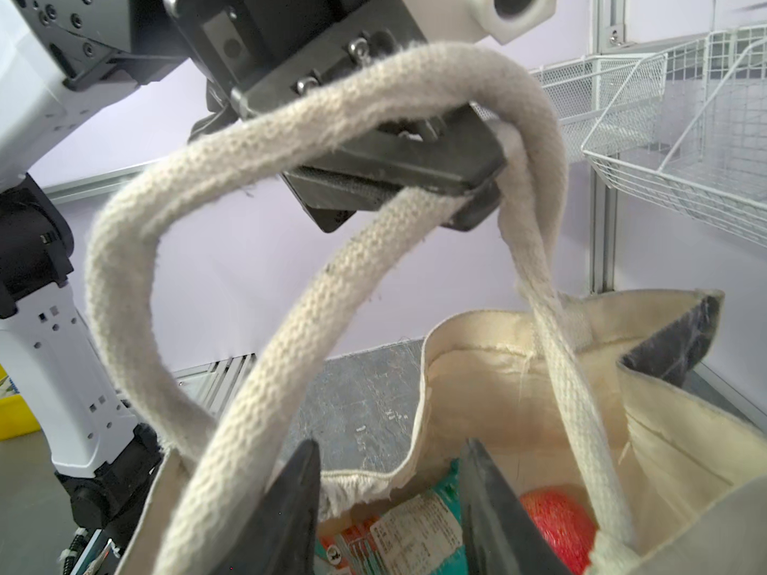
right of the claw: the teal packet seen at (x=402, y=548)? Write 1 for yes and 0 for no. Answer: 1
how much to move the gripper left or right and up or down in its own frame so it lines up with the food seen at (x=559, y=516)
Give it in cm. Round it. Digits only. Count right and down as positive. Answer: [14, 21]
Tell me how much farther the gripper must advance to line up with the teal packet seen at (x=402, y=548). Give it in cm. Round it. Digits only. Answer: 9
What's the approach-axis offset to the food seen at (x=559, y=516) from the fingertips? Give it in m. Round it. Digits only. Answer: 0.10
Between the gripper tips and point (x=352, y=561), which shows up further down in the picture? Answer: point (x=352, y=561)
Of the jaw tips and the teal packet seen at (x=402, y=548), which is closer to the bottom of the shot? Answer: the teal packet seen at (x=402, y=548)
